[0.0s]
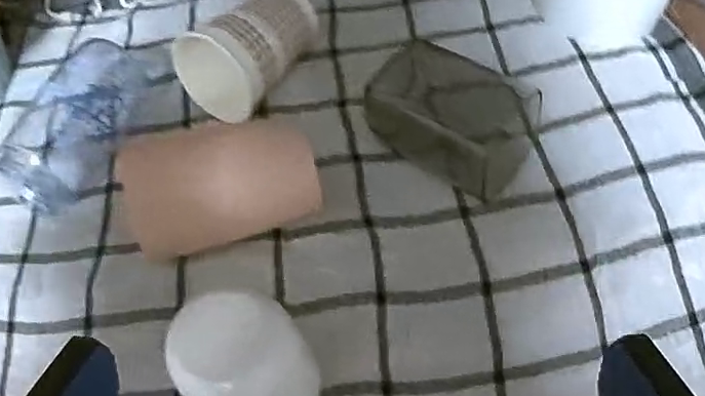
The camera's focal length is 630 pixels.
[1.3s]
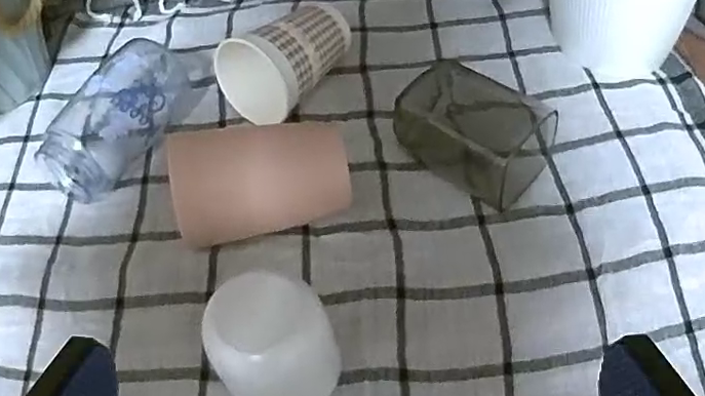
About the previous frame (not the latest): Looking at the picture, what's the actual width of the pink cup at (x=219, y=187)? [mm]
About 71 mm across.
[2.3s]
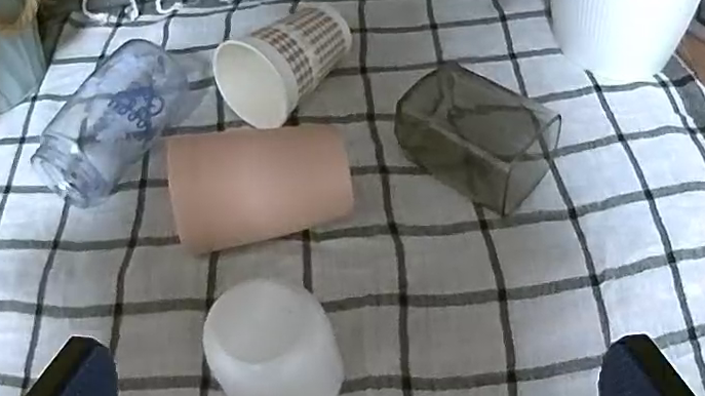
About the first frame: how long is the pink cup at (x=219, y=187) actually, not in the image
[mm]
111 mm, roughly.
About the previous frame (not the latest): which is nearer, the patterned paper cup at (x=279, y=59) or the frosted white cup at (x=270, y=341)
The frosted white cup is nearer the lens.
